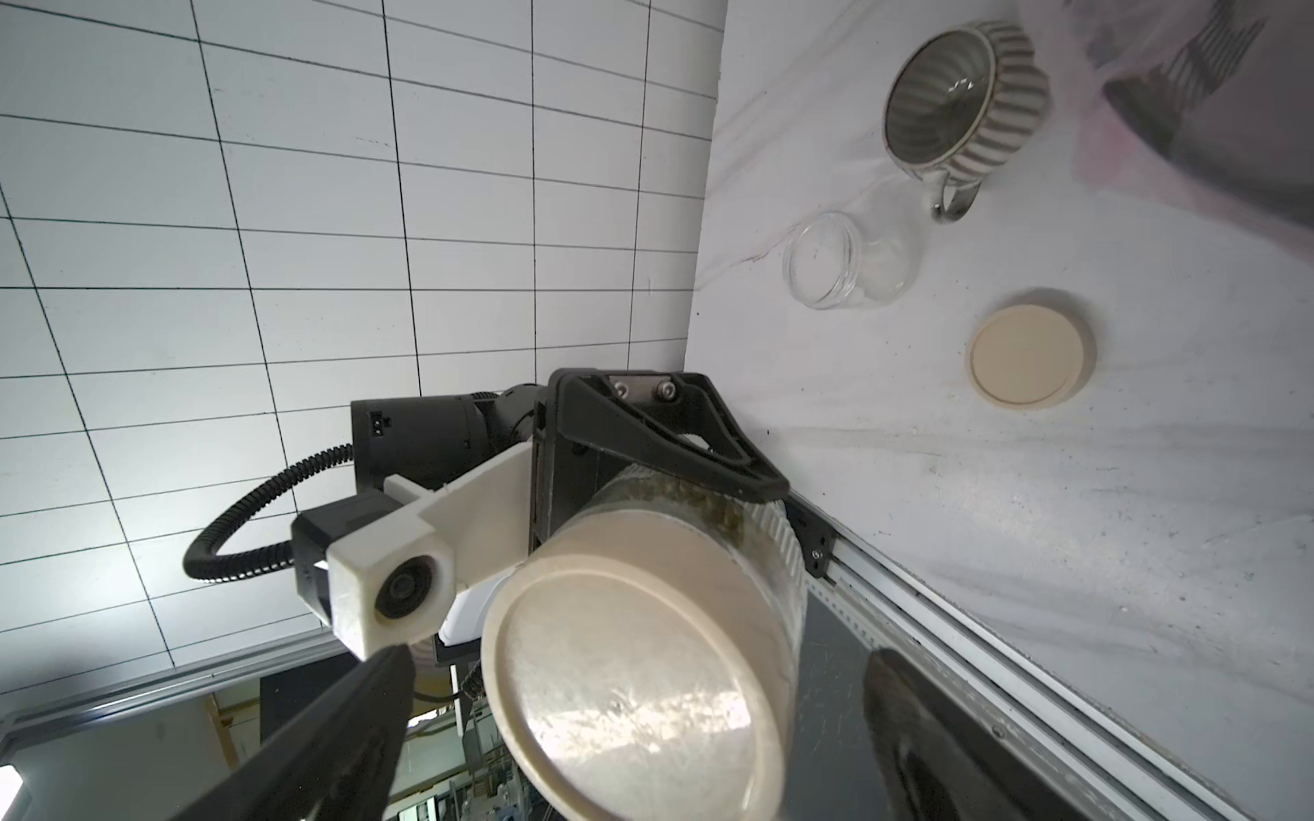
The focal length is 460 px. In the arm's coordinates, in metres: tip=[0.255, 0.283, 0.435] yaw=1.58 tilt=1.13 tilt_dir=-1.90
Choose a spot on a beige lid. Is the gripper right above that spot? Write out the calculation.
Beige lid: at (1033, 346)
Where the gripper would land: (680, 658)
Error right in the picture ≈ -0.110 m (measured parallel to the ground, though from here the point appears right of the landing spot)
Error up in the picture ≈ 0.056 m
Picture right, in the arm's axes = (cos(yaw), sin(yaw)) = (cos(1.58), sin(1.58)) = (-0.009, 1.000)
Picture up, in the arm's axes = (-sin(yaw), cos(yaw)) = (-1.000, -0.009)
Move = error right * picture right + error up * picture up = -0.110 * (-0.009, 1.000) + 0.056 * (-1.000, -0.009) = (-0.055, -0.111) m
Target = tip + move = (0.255, 0.283) + (-0.055, -0.111) = (0.200, 0.172) m
Distance to move = sqrt((-0.055)^2 + (-0.111)^2) = 0.124 m
Lined up (within 0.02 m)? 0.124 >= 0.02, so no
